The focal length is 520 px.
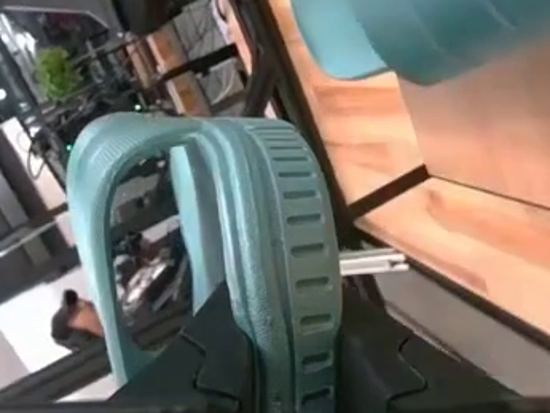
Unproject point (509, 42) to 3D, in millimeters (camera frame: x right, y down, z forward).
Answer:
(67, -47, 152)

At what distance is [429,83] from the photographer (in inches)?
7.30

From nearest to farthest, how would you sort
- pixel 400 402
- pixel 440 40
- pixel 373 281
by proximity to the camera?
pixel 400 402 → pixel 440 40 → pixel 373 281

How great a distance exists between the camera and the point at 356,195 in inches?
23.47

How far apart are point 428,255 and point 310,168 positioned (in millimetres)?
434

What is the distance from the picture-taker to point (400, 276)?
0.587m

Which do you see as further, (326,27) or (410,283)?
(410,283)

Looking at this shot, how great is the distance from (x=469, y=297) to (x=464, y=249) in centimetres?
5.6

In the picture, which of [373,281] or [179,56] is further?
[179,56]

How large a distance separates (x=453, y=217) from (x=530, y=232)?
0.084 meters

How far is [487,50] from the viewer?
6.20 inches

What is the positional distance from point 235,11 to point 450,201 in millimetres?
352

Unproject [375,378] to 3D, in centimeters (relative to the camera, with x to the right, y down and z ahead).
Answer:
(1.3, 2.2, 6.6)

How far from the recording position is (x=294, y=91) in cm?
58.9

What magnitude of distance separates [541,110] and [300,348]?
18.8cm

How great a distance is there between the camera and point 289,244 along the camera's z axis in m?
0.083

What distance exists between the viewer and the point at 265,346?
0.261ft

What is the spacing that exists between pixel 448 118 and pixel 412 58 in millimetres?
122

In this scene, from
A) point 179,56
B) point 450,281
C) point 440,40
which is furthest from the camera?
point 179,56

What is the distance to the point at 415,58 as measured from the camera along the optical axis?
0.173 m

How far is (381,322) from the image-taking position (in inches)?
3.19

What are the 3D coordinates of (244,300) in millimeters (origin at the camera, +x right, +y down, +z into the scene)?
(-5, 15, 80)

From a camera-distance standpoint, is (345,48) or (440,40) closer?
(440,40)
